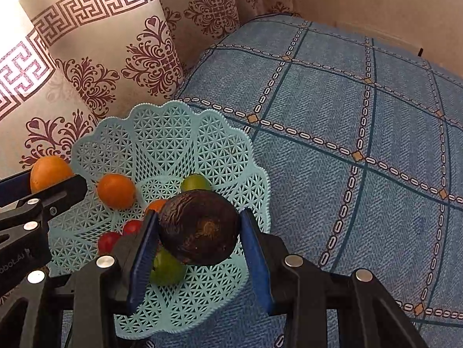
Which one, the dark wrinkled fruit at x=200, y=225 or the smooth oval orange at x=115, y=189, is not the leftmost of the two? the dark wrinkled fruit
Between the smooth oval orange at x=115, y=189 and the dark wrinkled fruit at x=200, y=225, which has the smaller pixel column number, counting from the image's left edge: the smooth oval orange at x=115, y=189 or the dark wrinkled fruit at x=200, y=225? the smooth oval orange
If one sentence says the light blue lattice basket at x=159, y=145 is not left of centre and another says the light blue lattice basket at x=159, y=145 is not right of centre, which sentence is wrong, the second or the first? the first
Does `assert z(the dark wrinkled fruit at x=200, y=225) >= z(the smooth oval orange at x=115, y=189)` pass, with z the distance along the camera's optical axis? no
